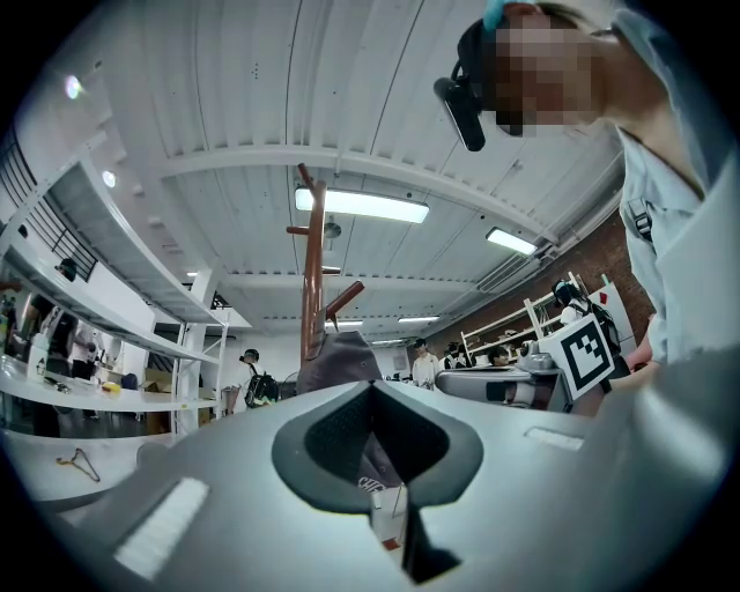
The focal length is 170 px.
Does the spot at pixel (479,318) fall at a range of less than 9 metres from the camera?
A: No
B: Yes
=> B
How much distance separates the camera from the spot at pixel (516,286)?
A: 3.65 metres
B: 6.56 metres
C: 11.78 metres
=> A
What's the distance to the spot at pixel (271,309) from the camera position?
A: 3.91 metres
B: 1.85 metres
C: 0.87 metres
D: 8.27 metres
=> A
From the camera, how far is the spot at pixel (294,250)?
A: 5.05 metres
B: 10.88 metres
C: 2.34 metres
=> C
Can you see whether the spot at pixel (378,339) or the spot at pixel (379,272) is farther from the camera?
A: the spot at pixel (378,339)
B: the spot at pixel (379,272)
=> A
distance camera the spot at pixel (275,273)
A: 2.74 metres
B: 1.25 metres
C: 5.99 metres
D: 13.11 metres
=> A
